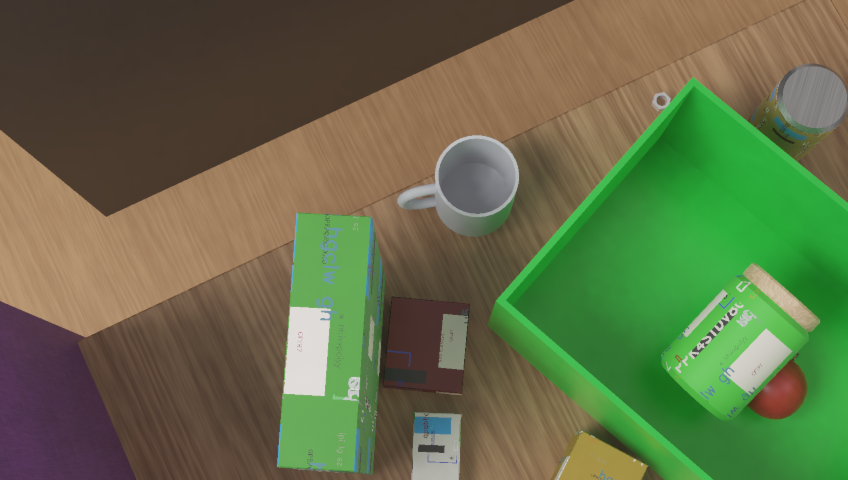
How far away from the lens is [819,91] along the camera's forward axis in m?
1.147

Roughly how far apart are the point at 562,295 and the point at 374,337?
0.743 ft

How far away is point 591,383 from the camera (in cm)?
105.1

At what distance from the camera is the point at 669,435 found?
120.8cm

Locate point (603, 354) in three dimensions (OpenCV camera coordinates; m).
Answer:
(0.172, 0.110, 1.223)

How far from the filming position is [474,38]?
1.932 m

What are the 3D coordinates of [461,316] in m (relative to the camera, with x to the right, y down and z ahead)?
(0.036, 0.072, 1.207)

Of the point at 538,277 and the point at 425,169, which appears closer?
the point at 538,277

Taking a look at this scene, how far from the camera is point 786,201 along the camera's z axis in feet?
3.798

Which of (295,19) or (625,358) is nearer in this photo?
(625,358)

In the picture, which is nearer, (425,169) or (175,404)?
(175,404)

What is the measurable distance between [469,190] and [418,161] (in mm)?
688

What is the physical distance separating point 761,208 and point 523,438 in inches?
12.43

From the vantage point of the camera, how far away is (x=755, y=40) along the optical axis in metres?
1.284

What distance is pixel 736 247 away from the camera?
4.073ft

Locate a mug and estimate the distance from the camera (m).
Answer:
(470, 186), 1.253 m

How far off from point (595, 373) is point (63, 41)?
25.12 inches

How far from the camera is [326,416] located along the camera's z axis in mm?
929
